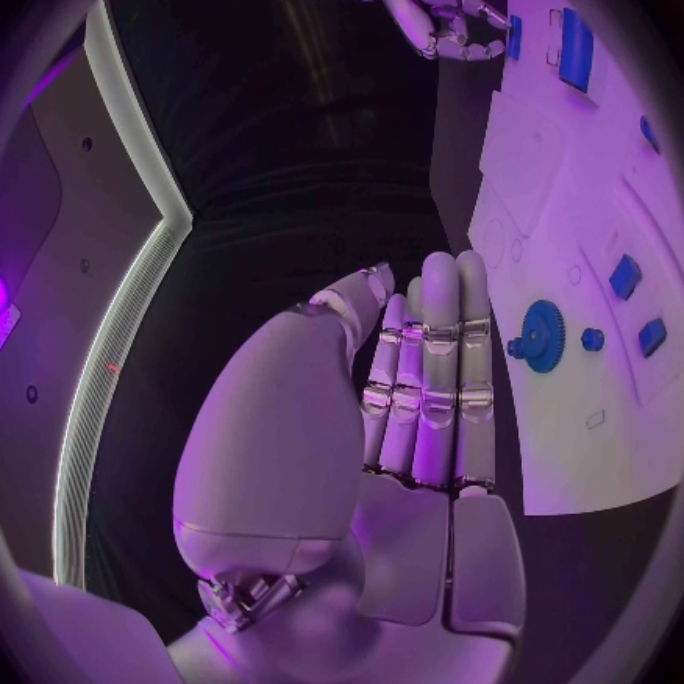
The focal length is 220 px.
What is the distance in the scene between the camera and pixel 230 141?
1041 millimetres

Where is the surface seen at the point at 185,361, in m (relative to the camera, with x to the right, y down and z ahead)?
(-0.789, 0.075, 0.897)

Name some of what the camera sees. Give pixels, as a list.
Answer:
- gear [544,336]

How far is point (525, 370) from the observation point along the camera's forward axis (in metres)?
0.20

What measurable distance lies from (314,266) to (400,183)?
2.039 ft

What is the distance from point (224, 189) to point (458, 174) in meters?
1.57

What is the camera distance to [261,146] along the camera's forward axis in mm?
1047

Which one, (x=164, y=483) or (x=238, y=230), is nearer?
(x=164, y=483)

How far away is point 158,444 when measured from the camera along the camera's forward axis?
2.482 ft

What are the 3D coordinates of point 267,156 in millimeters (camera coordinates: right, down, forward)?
(-452, -921, 1086)

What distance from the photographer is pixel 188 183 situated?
4.158 ft

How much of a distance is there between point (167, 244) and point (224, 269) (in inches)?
30.48

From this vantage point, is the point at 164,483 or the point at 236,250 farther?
the point at 236,250

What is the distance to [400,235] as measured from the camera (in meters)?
0.93

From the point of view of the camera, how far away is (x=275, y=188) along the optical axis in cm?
121.4

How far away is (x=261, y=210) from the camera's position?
1.22 meters

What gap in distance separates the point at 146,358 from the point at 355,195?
4.797 feet
